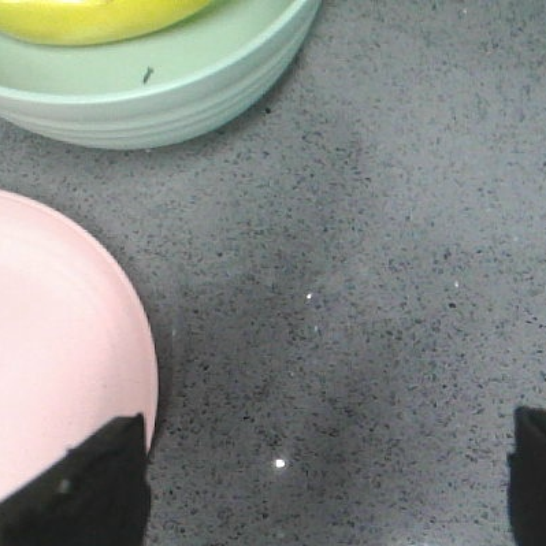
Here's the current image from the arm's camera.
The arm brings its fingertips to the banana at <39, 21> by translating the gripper 13 cm left, 8 cm up and 24 cm forward.
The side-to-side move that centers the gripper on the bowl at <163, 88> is 5 cm left.
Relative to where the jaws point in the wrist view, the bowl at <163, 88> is 6 cm up.
